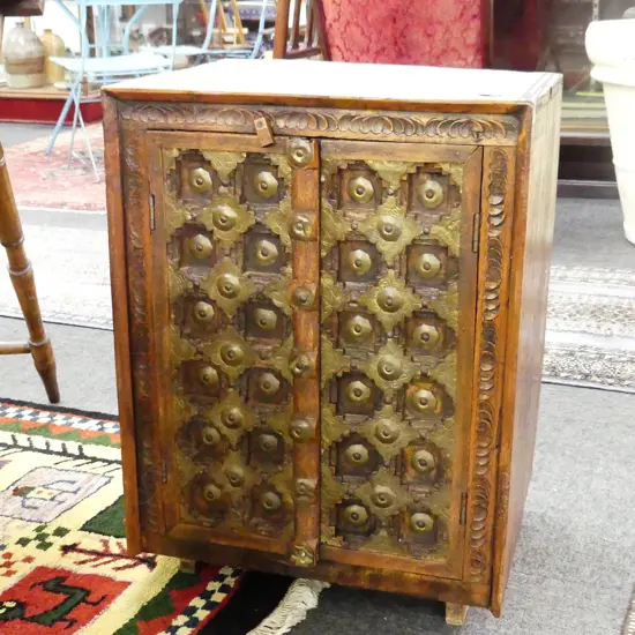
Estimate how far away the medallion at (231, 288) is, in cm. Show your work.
Opposite edges: (214, 265), (247, 300)
Actual size ≈ 6.1 cm
Size in pixels = √((247 − 214)² + (300 − 265)²) = 48 px
Focal length ≈ 1250 px
Distance = focal length × actual size / size in pixels = 1250 × 6.1 / 48 = 158.9 cm
